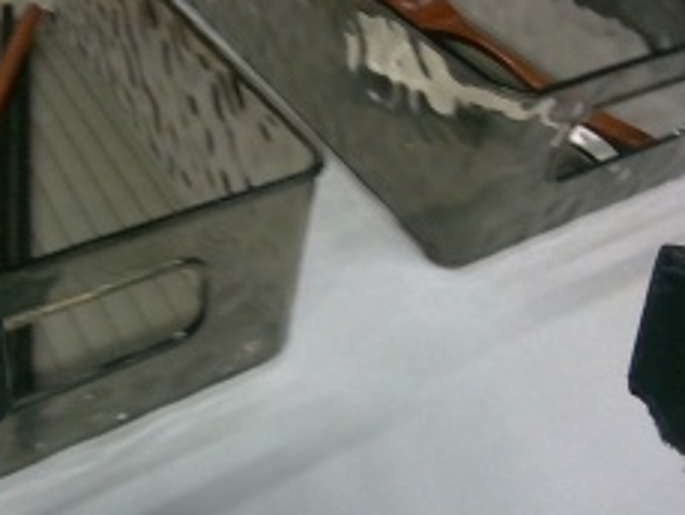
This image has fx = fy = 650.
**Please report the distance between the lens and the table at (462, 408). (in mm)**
about 209 millimetres

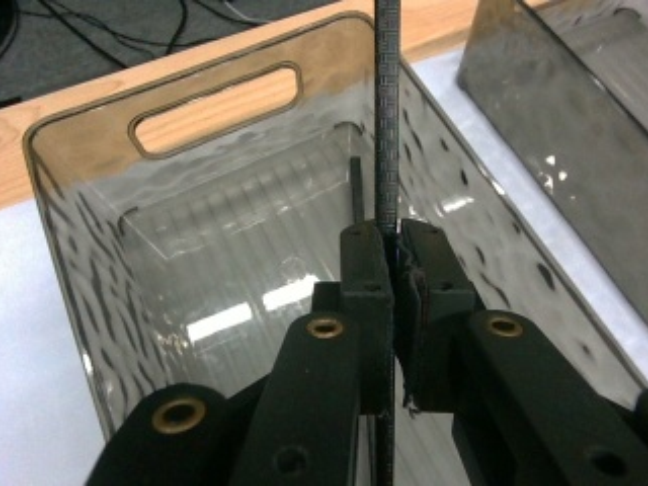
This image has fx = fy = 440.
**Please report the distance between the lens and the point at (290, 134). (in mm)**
about 254 millimetres

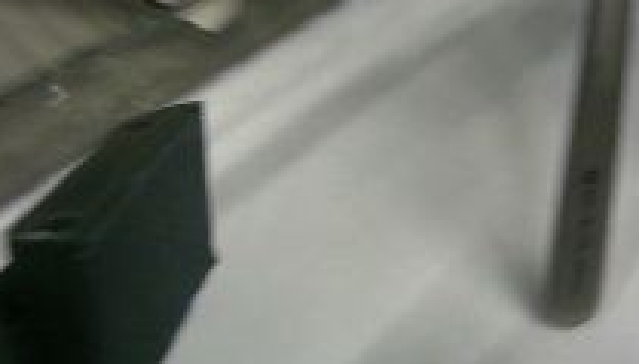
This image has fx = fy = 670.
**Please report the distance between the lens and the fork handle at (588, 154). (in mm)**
about 124 millimetres

